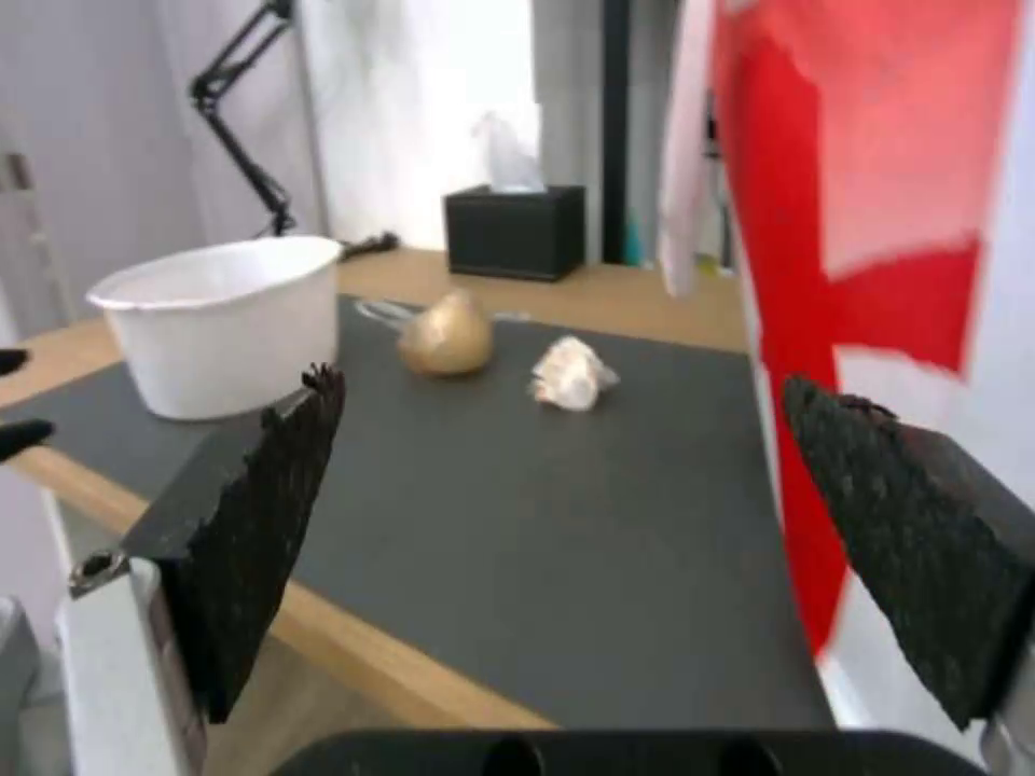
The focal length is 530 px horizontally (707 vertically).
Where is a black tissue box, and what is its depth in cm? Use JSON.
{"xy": [505, 235], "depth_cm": 80.9}
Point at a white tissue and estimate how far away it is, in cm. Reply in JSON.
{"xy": [569, 375], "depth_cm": 46.3}
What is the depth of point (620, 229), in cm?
98.2
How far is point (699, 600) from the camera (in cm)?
28.4
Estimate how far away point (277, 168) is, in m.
1.169
